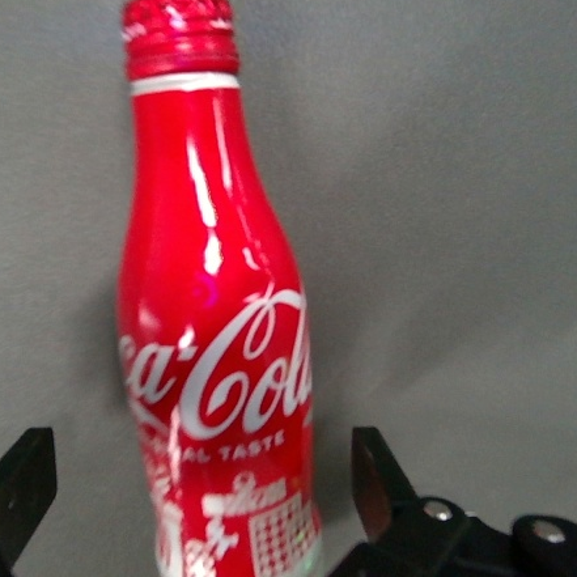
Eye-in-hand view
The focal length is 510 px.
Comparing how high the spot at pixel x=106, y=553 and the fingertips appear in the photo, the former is lower.
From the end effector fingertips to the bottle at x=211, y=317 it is 5.9 cm.
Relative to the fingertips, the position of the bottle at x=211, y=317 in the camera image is higher.
